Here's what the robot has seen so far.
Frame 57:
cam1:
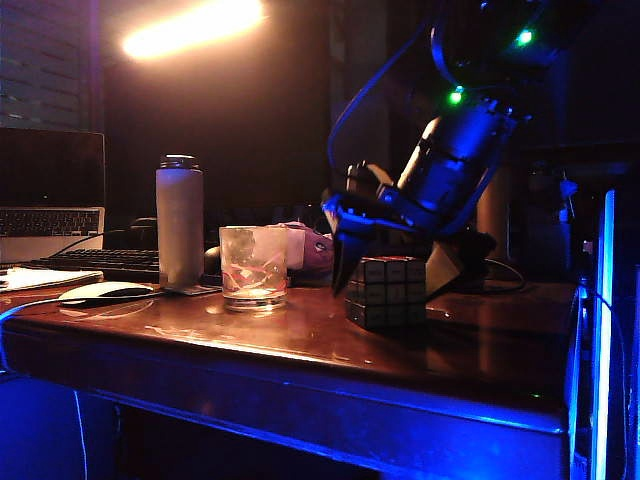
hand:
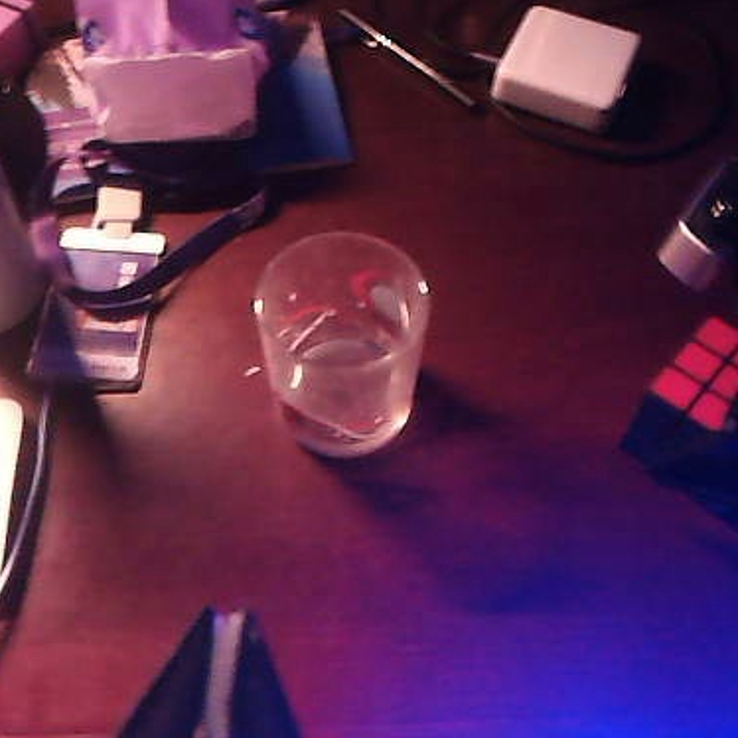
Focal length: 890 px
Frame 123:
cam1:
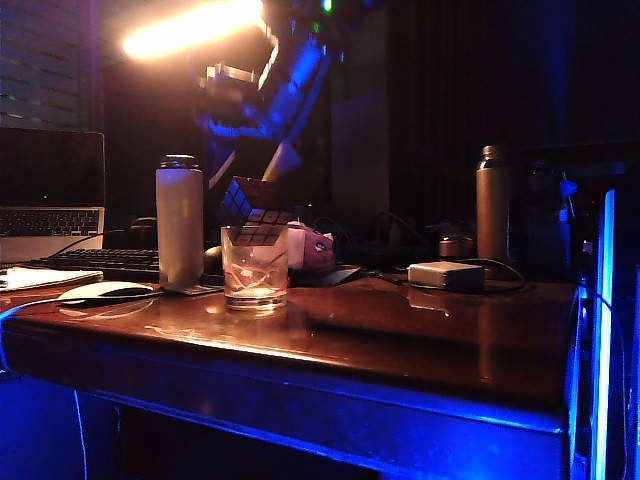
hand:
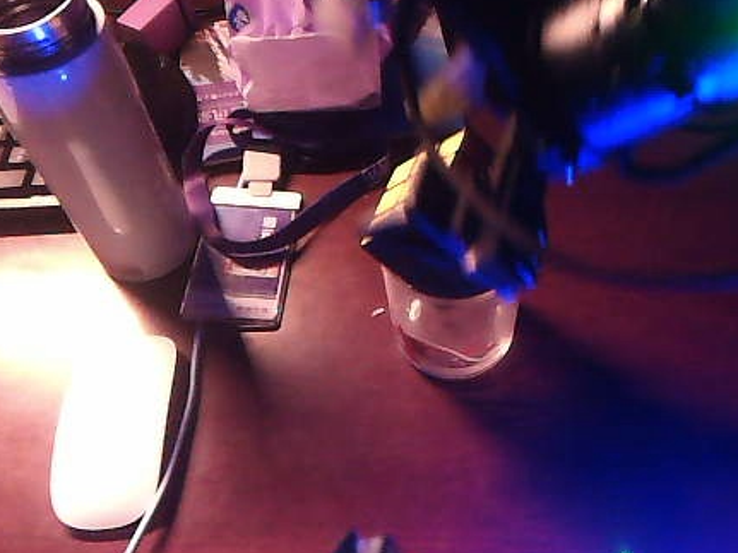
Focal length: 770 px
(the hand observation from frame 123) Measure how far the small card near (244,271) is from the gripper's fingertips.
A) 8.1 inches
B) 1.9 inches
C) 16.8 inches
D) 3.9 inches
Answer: C)
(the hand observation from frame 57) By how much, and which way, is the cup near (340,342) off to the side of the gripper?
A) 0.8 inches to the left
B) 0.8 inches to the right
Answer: B)
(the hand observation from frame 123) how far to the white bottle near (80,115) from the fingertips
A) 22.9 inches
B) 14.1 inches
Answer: B)
